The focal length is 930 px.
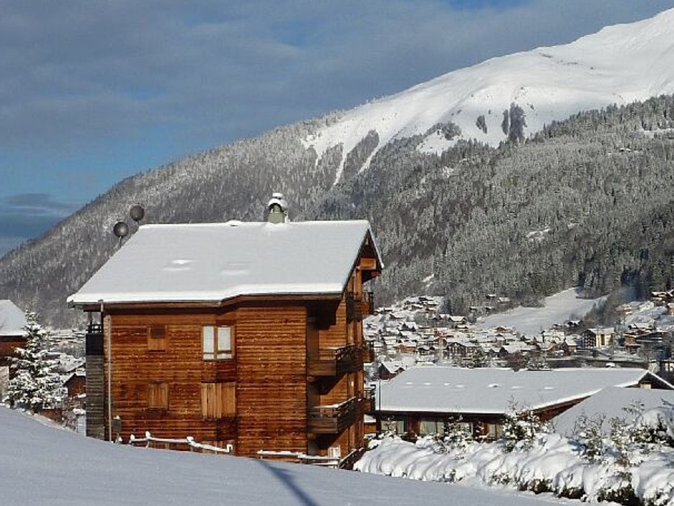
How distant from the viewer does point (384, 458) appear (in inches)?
990

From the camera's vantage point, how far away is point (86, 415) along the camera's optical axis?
30.3 m

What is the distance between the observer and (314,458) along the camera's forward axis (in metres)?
28.9

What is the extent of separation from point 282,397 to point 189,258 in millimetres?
5794

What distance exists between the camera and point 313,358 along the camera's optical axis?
30.6m

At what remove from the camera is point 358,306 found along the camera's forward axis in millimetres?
35154

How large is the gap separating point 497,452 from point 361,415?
16.4 meters

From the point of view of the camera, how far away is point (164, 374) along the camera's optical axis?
29530 mm

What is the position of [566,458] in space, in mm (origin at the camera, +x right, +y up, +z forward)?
(4581, -4089, 18416)

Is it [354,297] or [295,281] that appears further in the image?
[354,297]

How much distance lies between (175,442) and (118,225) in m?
9.29

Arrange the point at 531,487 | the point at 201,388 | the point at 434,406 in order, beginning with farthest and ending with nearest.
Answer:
the point at 434,406, the point at 201,388, the point at 531,487

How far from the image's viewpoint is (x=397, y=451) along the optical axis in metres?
25.3

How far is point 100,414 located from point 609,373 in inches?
1631

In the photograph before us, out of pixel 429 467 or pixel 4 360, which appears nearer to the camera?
pixel 429 467

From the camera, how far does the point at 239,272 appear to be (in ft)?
98.8

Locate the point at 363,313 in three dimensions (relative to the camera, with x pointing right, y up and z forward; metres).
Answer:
(1.04, -2.36, 36.34)

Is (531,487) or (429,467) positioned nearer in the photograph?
(531,487)

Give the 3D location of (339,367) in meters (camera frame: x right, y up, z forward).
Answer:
(0.10, -3.79, 30.83)

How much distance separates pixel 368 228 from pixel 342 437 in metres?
7.80

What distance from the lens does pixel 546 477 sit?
59.7 feet

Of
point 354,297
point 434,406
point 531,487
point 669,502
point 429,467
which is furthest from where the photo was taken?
point 434,406

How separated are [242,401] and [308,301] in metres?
3.78
